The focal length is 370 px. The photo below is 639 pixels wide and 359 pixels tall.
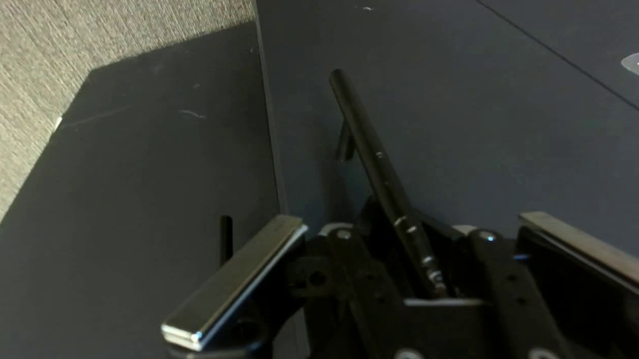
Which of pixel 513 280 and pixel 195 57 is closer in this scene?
pixel 513 280

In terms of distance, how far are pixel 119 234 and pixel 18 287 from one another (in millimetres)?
95

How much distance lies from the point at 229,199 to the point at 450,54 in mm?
321

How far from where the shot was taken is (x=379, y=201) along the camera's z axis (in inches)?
6.09

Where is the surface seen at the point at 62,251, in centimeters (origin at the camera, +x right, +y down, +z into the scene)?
(-24.9, 7.0, 36.6)

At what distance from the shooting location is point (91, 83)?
2.099 feet

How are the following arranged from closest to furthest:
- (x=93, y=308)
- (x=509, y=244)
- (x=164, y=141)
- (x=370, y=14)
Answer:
(x=509, y=244) < (x=93, y=308) < (x=164, y=141) < (x=370, y=14)

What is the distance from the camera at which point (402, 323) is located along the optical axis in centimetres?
7.7

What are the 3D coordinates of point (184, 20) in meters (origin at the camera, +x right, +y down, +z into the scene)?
(-0.262, -0.310, 0.731)

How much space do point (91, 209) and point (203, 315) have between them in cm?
38.0

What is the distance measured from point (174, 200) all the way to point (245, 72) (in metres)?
0.253

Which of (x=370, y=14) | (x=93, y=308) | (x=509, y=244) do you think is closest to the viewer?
(x=509, y=244)

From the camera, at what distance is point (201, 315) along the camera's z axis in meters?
0.089

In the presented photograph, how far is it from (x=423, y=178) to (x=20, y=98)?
0.886m

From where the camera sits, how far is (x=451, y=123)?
373mm

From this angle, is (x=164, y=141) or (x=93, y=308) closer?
(x=93, y=308)

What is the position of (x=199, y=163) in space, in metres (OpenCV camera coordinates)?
(-0.134, -0.018, 0.420)

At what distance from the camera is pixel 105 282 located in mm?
325

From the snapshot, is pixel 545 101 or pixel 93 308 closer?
pixel 93 308

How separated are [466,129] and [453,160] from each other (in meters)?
0.045

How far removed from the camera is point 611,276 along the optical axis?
10.2 centimetres

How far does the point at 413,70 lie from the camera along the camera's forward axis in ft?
1.501

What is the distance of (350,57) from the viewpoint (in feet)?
1.668
